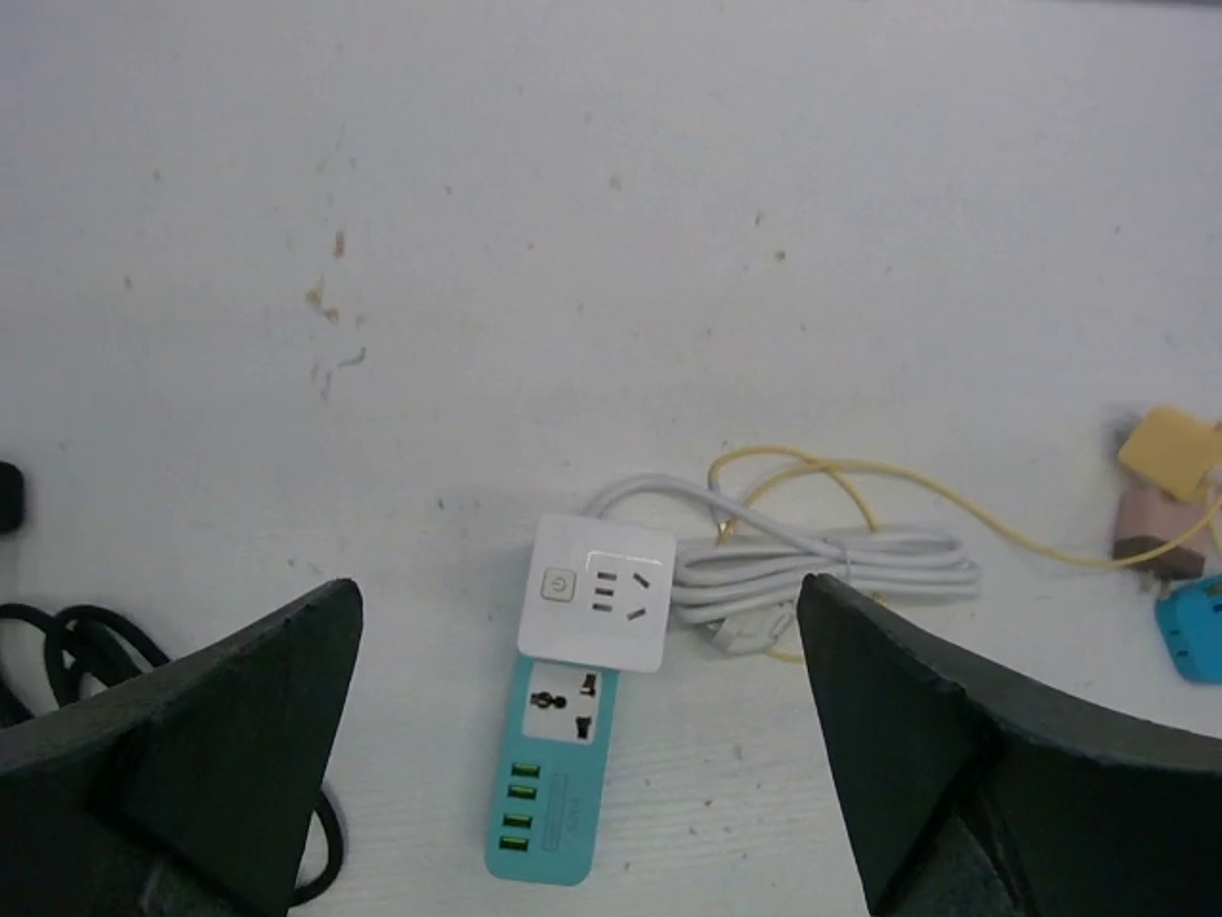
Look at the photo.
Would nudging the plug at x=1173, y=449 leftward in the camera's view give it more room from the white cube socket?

no

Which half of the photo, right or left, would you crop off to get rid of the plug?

right

